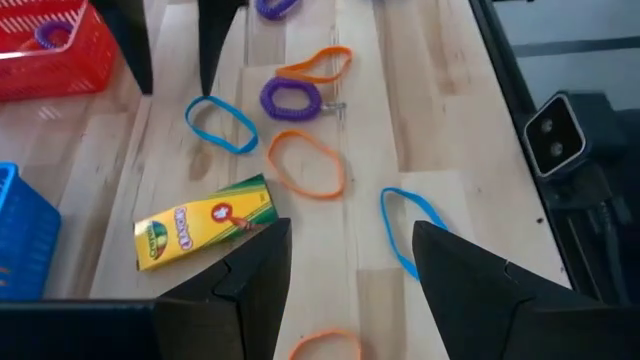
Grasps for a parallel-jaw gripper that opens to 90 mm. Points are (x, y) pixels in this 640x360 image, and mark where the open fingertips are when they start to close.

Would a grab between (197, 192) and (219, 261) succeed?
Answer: Yes

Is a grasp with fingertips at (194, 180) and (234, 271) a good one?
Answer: Yes

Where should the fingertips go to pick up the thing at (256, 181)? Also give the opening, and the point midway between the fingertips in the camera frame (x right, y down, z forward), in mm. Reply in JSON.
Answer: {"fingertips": [[198, 190], [217, 263]], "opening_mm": 59, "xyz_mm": [-82, 31, 232]}

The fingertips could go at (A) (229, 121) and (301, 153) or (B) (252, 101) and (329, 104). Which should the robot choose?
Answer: B

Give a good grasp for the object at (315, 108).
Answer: [[260, 82], [330, 110]]

